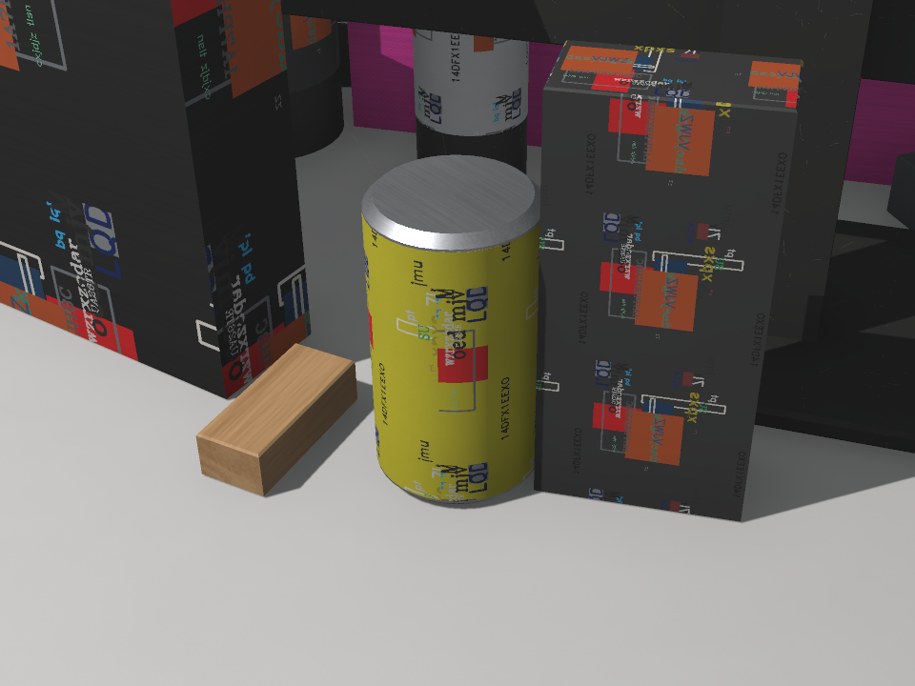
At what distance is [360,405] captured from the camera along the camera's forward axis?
58.6 cm

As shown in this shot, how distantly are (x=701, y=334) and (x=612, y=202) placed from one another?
0.059m

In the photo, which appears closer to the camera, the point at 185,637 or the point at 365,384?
the point at 185,637

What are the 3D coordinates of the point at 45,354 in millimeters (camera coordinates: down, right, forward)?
(5, -187, 620)

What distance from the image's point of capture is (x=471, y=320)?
0.479 meters

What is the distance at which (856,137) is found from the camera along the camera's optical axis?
0.728 metres

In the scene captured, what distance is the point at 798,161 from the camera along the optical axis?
556mm

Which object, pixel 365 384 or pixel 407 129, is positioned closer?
pixel 365 384

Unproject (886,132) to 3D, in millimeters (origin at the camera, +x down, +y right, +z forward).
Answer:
(-111, 227, 722)

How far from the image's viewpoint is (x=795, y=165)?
558 mm

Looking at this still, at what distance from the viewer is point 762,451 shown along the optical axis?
55.7 centimetres

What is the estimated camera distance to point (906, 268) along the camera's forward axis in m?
0.651

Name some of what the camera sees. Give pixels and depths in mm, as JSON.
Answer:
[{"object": "can", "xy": [454, 325], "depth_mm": 480}]

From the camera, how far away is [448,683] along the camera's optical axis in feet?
1.507

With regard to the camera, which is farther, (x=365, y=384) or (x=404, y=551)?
(x=365, y=384)

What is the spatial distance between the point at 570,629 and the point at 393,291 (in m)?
0.134

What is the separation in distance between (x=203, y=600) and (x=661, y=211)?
213mm

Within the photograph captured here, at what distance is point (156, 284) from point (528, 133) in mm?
280
